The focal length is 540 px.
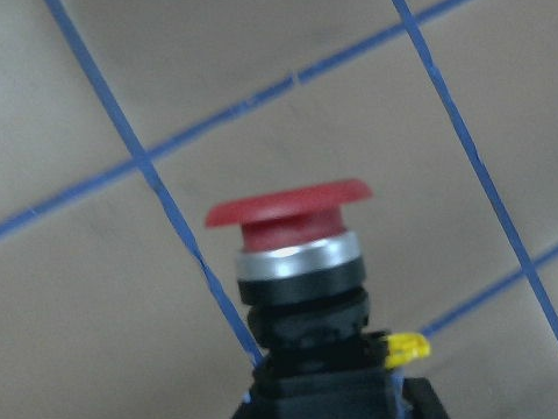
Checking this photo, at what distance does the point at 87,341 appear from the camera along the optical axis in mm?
402

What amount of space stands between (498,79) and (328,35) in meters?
0.151

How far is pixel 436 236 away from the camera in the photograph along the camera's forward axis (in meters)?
0.447

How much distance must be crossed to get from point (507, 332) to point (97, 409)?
33.9cm

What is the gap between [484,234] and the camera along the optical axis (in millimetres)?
454

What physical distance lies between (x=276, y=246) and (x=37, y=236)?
1.034 ft

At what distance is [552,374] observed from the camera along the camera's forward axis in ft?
1.532

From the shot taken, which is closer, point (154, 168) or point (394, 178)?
point (154, 168)

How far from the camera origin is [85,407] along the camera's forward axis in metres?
0.403

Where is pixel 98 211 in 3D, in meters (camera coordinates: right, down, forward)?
(-0.133, 0.001, 0.402)

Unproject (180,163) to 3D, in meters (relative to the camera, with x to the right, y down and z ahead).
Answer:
(-0.074, -0.035, 0.411)

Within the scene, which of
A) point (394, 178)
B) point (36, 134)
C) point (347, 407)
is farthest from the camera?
point (394, 178)

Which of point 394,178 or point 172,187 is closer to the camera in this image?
point 172,187

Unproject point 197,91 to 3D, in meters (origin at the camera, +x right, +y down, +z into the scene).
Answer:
(-0.062, -0.089, 0.412)

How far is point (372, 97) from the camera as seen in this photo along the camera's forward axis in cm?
43.5

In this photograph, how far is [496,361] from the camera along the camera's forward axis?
458mm

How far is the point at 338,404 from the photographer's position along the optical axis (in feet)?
0.427

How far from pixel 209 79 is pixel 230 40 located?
0.113 feet

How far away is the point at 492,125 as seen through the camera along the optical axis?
1.486 feet

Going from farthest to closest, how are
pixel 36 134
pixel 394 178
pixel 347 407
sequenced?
1. pixel 394 178
2. pixel 36 134
3. pixel 347 407

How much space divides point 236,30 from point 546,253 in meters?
0.321

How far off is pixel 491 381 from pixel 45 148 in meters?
0.404
